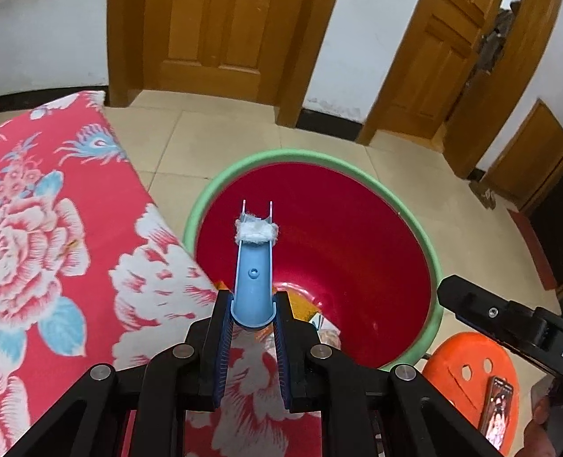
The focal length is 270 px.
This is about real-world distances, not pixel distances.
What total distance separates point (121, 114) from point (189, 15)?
2.015ft

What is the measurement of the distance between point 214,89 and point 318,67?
593 millimetres

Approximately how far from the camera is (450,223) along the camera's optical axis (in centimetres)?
127.2

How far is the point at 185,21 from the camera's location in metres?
1.014

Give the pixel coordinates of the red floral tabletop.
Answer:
[17,257]

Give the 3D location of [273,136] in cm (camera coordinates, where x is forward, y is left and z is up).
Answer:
(126.6, 3.1, 44.2)

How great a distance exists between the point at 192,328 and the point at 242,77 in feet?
4.900

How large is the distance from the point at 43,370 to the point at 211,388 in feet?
0.397

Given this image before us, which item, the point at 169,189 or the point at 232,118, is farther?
the point at 232,118

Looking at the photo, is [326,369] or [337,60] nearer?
[326,369]

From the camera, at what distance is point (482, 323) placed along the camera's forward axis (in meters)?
0.108

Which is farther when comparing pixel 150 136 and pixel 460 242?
pixel 460 242

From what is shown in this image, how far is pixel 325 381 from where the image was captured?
0.230 feet

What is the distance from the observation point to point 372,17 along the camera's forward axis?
0.888 m

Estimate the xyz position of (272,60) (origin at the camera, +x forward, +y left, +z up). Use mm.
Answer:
(1247, 28, 879)

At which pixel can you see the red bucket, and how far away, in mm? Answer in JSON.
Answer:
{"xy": [395, 244], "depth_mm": 304}

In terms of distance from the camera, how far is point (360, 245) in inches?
13.96

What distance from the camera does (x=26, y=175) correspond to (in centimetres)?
16.4

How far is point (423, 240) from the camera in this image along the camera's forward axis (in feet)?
0.862
